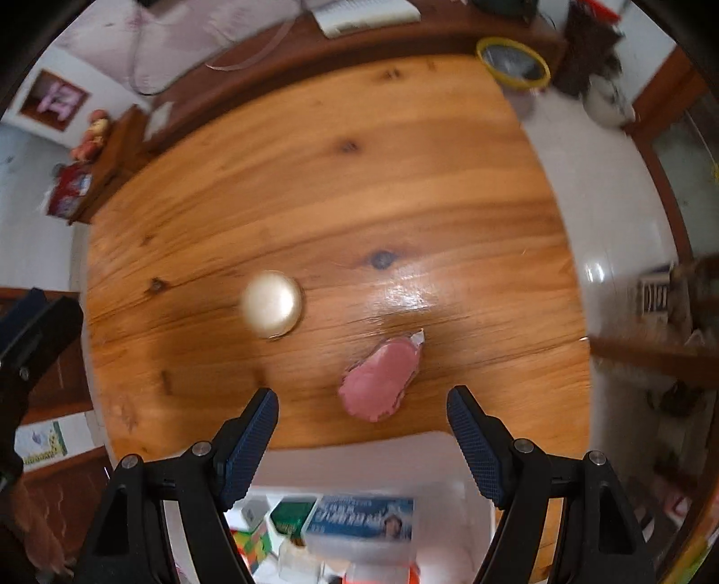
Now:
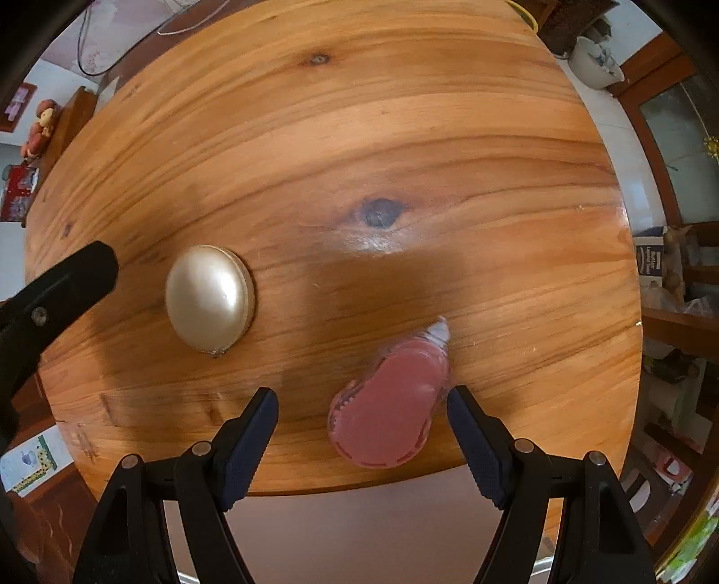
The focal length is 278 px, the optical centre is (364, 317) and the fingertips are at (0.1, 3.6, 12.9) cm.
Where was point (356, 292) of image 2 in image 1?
[365, 307]
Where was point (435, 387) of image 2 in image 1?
[409, 369]
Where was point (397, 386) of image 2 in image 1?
[382, 367]
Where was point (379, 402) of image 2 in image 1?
[371, 373]
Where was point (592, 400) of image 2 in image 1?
[538, 396]
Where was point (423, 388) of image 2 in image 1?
[400, 369]
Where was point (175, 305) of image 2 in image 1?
[249, 306]
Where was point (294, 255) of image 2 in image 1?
[328, 282]
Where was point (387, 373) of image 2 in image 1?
[377, 358]
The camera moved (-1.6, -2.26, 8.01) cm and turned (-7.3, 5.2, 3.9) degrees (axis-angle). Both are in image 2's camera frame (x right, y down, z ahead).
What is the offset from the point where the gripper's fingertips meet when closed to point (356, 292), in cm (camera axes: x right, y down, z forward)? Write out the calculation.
In image 1: (365, 307)
Lens distortion: small
Without the rotation = (365, 307) rotated by (7.3, -5.2, -3.9) degrees = (338, 272)
Parallax in y = 272 - 292 = -20 px
Pixels from centre = 272 - 317 = -45 px
Depth = (focal length * move down - pixels from centre * move ahead) / parallax = (278 * (-2.26) - (-45) * 8.01) / (-20) = (-628.28 - (-360.45)) / (-20) = -267.83 / (-20) = 13.4 cm
Right of the camera = (x - centre x) * depth / focal length = (356 - 364) * 13.4 / 278 = -0.4 cm
Down from the camera = (y - centre y) * depth / focal length = (292 - 317) * 13.4 / 278 = -1.2 cm
Offset = (right, down, depth) - fingertips = (-0.4, -1.2, 13.4) - (0.1, 3.6, 12.9) = (-0.5, -4.8, 0.5) cm
Would closing now pinch that exact spot? no
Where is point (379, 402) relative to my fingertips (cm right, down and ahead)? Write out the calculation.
In image 1: (371, 373)
Lens distortion: small
Without the rotation = (371, 373) rotated by (7.3, -5.2, -3.9) degrees = (348, 337)
Parallax in y = 337 - 402 = -65 px
Pixels from centre = 337 - 317 = 20 px
Depth = (focal length * move down - pixels from centre * move ahead) / parallax = (278 * (-2.26) - 20 * 8.01) / (-65) = (-628.28 - 160.2) / (-65) = -788.48 / (-65) = 12.1 cm
Right of the camera = (x - centre x) * depth / focal length = (379 - 364) * 12.1 / 278 = 0.7 cm
Down from the camera = (y - centre y) * depth / focal length = (402 - 317) * 12.1 / 278 = 3.7 cm
Offset = (right, down, depth) - fingertips = (0.7, 3.7, 12.1) - (0.1, 3.6, 12.9) = (0.6, 0.1, -0.8) cm
Would closing now pinch that exact spot? yes
